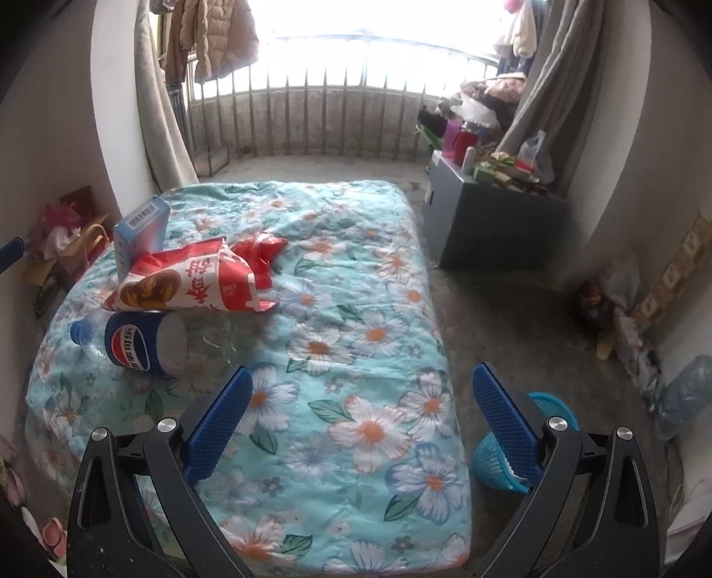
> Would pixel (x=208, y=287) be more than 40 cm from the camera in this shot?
No.
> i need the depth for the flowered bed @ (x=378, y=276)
About 35.1 cm.
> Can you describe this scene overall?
A bed with a light blue floral cover fills much of a room, with a few items lying on its left side. Behind it is a bright railing area with clothes hanging up, and a grey cabinet piled with belongings stands to the right. Two gripper fingers with blue pads show at the bottom of the view.
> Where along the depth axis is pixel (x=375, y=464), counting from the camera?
About 19.4 cm.
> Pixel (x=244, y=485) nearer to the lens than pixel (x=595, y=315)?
Yes.
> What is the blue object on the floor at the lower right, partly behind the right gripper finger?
It is a blue plastic basket or bin.
